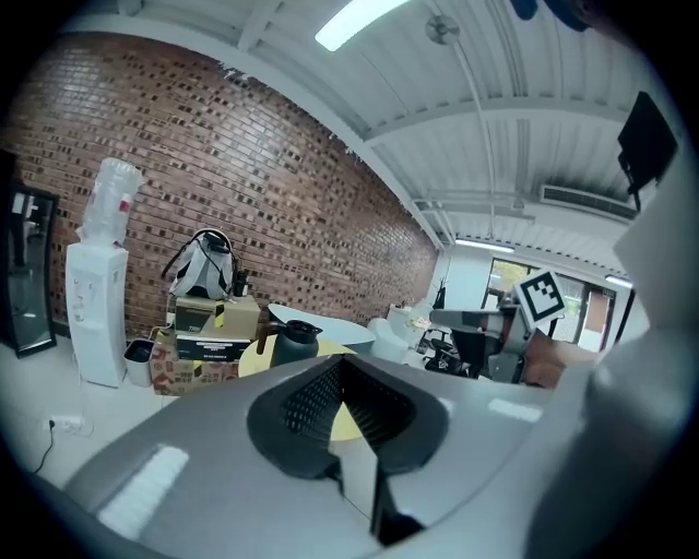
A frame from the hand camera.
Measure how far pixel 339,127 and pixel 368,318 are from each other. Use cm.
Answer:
251
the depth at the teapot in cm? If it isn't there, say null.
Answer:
43
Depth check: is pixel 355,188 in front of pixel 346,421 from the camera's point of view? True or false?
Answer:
False.
